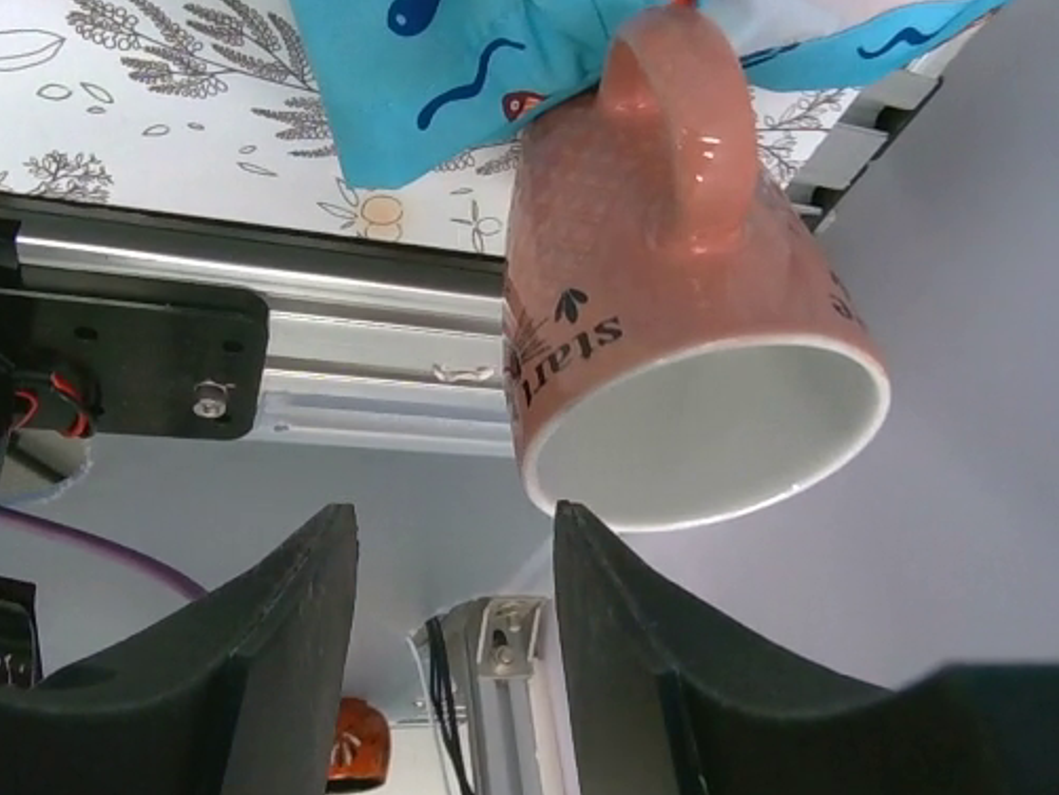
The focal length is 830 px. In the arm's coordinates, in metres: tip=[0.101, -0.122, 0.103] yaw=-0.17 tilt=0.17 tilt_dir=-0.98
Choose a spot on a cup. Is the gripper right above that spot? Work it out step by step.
Cup: pixel (674, 260)
Where the gripper would land: (410, 157)
Offset right in the picture ≈ 0.041 m
Offset up in the picture ≈ 0.031 m, after correcting for the viewing angle (in raw pixels, the point is below the landing spot)
Picture right, in the arm's axes = (cos(yaw), sin(yaw)) = (cos(-0.17), sin(-0.17)) = (0.986, -0.169)
Picture up, in the arm's axes = (-sin(yaw), cos(yaw)) = (0.169, 0.986)
Move = offset right * picture right + offset up * picture up = 0.041 * (0.986, -0.169) + 0.031 * (0.169, 0.986) = (0.046, 0.024) m
Goal = tip + move = (0.101, -0.122) + (0.046, 0.024) = (0.147, -0.098) m
Distance to move = sqrt(0.046^2 + 0.024^2) = 0.052 m
Lined up (within 0.02 m)? 0.052 >= 0.02, so no
